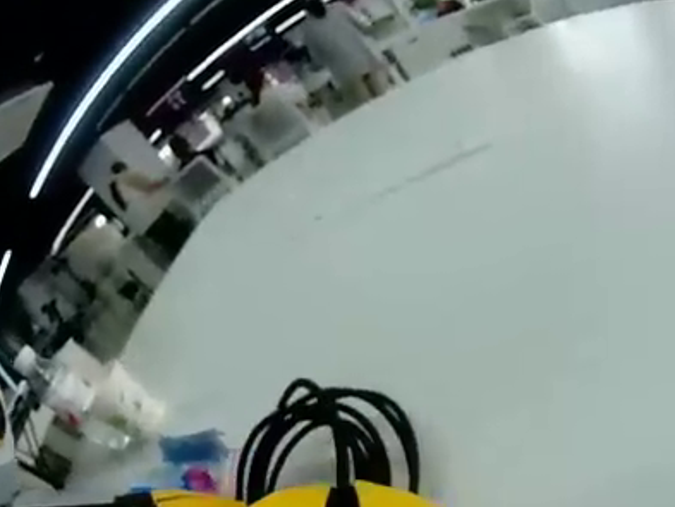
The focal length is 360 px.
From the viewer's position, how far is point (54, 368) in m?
0.317

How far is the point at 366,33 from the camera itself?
2.314 meters

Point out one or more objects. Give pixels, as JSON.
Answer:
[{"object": "cable", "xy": [303, 394]}]

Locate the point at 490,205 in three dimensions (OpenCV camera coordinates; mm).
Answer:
(128, -44, 287)

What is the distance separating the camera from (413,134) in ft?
1.715

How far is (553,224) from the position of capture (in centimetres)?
22.7

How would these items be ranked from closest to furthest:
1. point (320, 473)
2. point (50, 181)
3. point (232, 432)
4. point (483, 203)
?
point (320, 473) → point (232, 432) → point (483, 203) → point (50, 181)

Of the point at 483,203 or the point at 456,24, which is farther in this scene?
the point at 456,24

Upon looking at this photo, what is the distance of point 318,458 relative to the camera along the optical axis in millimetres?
197

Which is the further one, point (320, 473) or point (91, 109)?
point (91, 109)

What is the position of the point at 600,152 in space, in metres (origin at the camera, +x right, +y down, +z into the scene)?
(0.227, -0.099, 0.250)

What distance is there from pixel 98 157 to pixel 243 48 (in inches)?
89.73

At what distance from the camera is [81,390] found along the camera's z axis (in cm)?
32.4

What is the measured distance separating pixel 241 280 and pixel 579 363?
424 millimetres

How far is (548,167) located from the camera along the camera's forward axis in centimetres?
27.6

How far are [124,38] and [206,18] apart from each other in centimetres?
103.8

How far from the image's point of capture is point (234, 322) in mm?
406

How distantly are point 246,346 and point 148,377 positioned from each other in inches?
8.96
